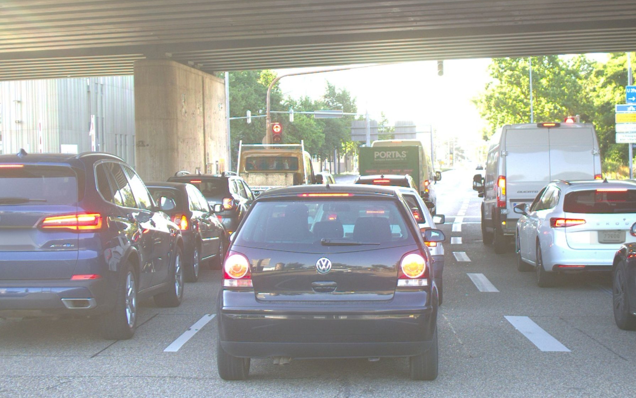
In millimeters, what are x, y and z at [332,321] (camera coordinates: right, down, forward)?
(102, 841, 8432)

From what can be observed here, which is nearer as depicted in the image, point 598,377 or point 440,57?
point 598,377

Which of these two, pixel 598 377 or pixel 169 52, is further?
pixel 169 52

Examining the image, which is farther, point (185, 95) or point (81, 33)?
point (185, 95)

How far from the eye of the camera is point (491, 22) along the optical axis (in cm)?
3010

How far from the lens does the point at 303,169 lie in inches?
1291

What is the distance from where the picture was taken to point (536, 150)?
2338 centimetres

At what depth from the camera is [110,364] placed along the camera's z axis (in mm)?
9945

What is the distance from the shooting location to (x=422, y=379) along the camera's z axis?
8.80 meters

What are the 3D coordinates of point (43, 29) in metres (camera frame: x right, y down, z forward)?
(-6.50, -3.98, 28.80)

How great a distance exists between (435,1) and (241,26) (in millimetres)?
5969

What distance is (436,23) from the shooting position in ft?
98.3

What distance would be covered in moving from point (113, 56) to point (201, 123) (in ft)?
10.7

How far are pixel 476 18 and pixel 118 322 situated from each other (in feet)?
64.5

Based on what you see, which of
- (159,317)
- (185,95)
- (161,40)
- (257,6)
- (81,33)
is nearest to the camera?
(159,317)

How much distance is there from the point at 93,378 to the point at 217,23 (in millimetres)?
19951

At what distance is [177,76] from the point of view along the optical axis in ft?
113

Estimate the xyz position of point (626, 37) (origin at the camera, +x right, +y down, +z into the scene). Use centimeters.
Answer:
(876, -455, 3465)

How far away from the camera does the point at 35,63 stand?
3827cm

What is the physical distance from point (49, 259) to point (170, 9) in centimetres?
1593

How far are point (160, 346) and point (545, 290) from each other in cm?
721

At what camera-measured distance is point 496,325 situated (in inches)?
500

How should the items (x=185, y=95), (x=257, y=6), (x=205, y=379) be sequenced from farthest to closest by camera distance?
(x=185, y=95) → (x=257, y=6) → (x=205, y=379)
